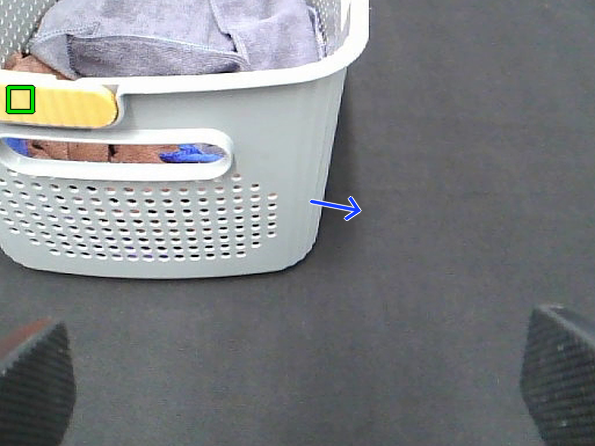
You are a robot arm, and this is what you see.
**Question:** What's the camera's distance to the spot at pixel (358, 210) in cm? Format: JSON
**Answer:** {"answer_cm": 46.3}

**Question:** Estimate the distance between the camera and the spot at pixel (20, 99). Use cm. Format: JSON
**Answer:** {"answer_cm": 25.7}

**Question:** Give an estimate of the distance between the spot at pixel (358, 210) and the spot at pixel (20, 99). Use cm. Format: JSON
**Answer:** {"answer_cm": 27.4}

